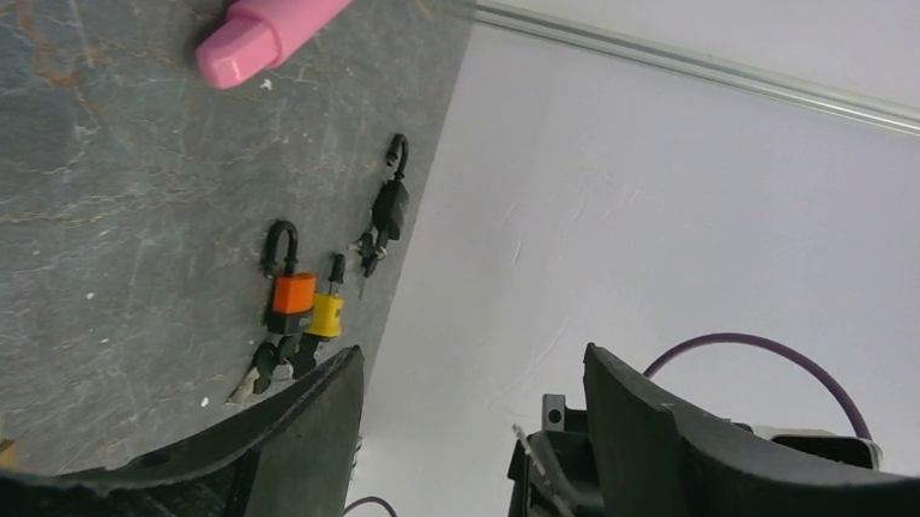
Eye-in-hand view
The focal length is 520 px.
[request] From the camera's view, is it false that the pink marker near (269, 26) is to the left of the gripper?
[A] no [B] yes
[reply] A
[request] If the gripper drifted off the pink marker near (269, 26) and ended up over the brass padlock near (4, 452), which way did it drift, right or left?
[A] right [B] left
[reply] B
